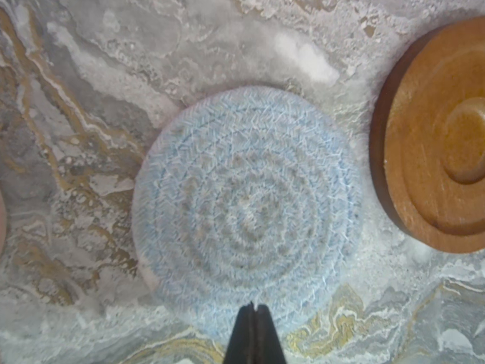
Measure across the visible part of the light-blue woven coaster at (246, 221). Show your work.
Actual size: about 10.8 cm
Edges: (132, 227), (361, 198)
Apparent size = sqrt((361 - 132)^2 + (227 - 198)^2) = 231 px
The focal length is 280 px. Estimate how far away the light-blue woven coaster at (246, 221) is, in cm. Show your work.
Distance from the camera = focal length * actual size / apparent size = 280 * 10.8 / 231 = 13.1 cm
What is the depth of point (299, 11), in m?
0.121
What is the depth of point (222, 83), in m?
0.118
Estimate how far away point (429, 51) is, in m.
0.127
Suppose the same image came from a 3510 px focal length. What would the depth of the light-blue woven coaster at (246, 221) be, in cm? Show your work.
Distance from the camera = focal length * actual size / apparent size = 3510 * 10.8 / 231 = 164.1 cm
